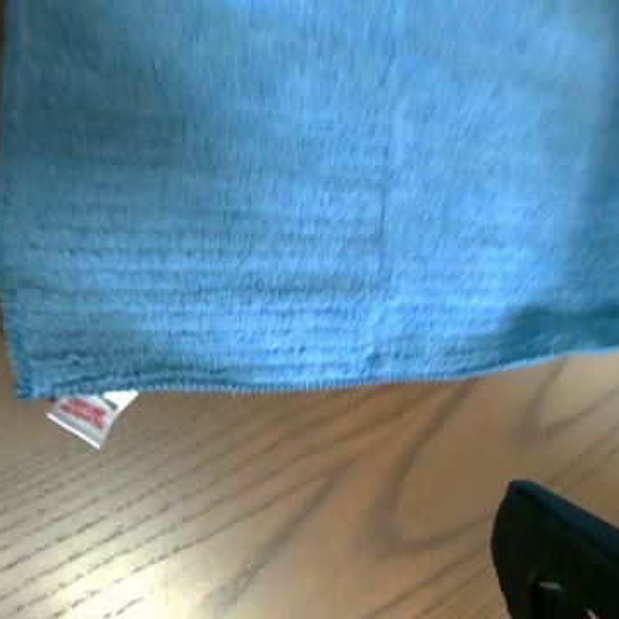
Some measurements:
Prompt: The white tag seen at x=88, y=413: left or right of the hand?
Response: Left

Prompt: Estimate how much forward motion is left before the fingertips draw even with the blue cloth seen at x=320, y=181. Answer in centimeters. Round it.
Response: 15 cm

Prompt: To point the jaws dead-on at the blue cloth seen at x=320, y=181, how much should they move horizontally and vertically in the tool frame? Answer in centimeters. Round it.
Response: Right: 4 cm, then up: 2 cm

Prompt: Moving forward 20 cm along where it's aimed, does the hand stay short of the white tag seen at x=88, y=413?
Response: Nope

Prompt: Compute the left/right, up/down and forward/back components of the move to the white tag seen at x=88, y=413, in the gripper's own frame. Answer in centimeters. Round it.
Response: Left: 5 cm, then down: 4 cm, then forward: 8 cm

